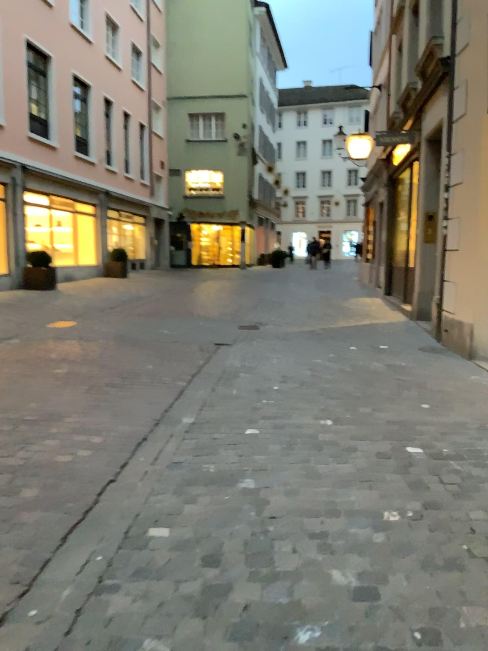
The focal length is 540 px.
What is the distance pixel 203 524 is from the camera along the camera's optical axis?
2.44 meters

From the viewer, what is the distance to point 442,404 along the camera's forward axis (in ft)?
13.5

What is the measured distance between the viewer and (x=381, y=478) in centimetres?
289

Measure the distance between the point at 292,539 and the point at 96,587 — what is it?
0.81 m

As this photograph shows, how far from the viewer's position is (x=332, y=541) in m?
2.28

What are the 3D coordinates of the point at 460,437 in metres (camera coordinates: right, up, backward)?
(1.38, -0.75, -3.42)

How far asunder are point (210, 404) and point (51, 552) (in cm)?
209

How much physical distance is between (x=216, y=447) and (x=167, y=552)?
1151 millimetres

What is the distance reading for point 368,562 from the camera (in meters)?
2.12

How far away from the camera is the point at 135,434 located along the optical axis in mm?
3551

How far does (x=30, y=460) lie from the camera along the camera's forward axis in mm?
3092

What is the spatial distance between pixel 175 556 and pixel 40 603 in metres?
0.52

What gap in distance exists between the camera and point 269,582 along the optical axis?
2.00 meters

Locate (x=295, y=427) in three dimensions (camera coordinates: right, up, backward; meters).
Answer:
(0.36, -0.75, -3.70)

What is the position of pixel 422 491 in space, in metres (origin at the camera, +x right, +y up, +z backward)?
(0.90, -0.87, -2.73)

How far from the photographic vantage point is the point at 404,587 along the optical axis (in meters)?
1.96
